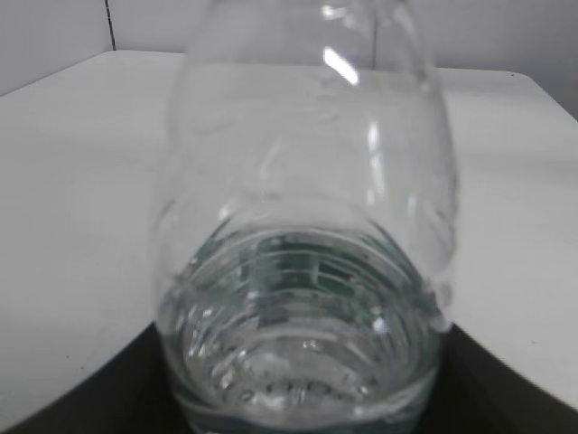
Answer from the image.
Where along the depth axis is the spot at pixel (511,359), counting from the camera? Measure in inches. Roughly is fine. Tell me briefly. The z-distance from the camera to the spot at pixel (511,359) is 8 in.
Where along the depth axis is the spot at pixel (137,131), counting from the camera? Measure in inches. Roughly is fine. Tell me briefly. The z-distance from the camera to the spot at pixel (137,131) is 15 in.
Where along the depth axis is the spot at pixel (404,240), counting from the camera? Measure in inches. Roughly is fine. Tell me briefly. The z-distance from the camera to the spot at pixel (404,240) is 11 in.
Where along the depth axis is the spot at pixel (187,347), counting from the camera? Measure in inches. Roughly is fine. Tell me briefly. The z-distance from the camera to the spot at pixel (187,347) is 4 in.
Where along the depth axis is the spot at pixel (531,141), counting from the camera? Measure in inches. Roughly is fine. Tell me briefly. The z-distance from the camera to the spot at pixel (531,141) is 15 in.
